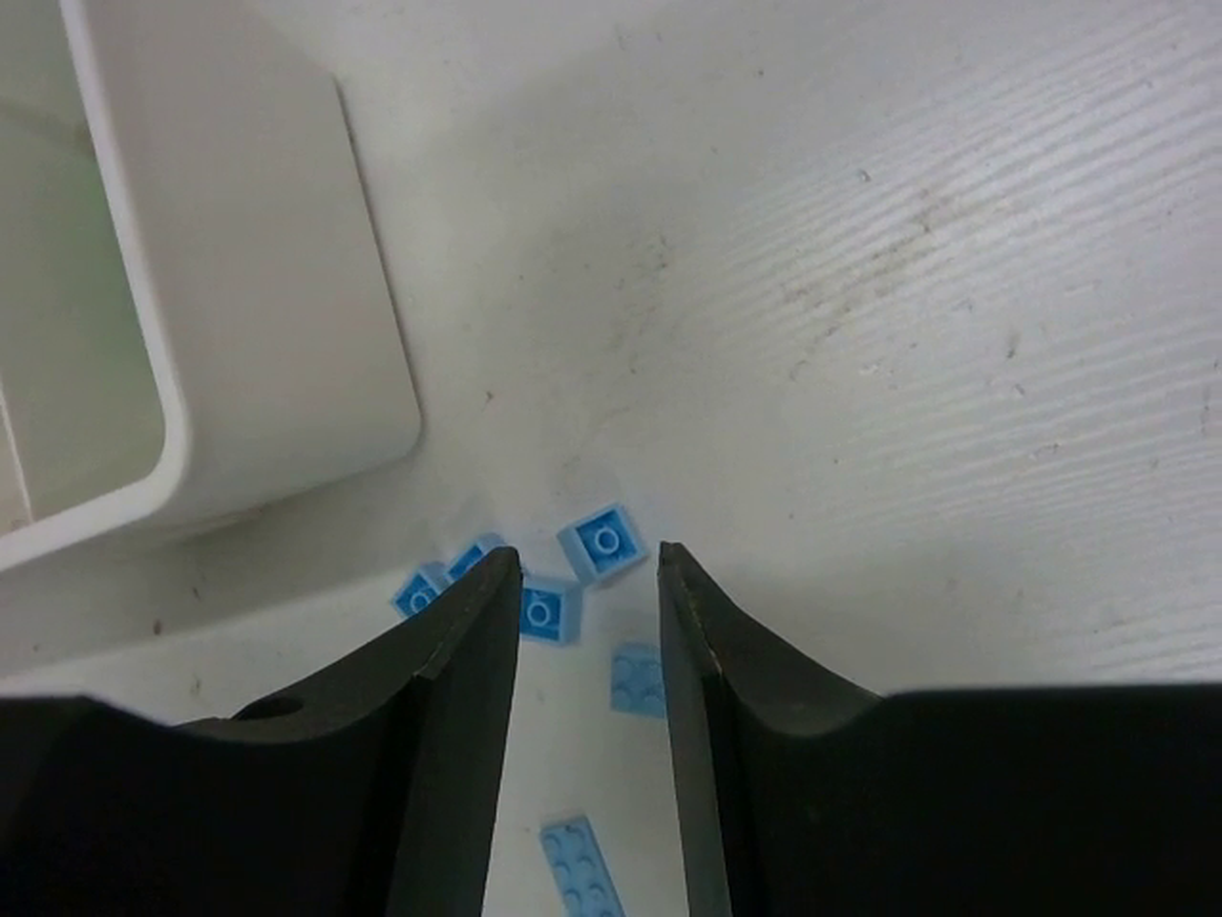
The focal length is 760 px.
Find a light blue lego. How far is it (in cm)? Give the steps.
Position in the image: (600, 543)
Opposite edges: (569, 561), (634, 529)
Apparent size = √((634 − 569)² + (561 − 529)²) = 72 px
True size ≈ 1.8 cm
Distance = focal length × true size ÷ apparent size = 760 × 1.8 ÷ 72 = 19.0 cm
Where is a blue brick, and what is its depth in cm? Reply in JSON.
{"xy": [569, 849], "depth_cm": 21.1}
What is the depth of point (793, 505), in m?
0.18
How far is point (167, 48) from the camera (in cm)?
15.5
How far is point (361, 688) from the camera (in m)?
0.08
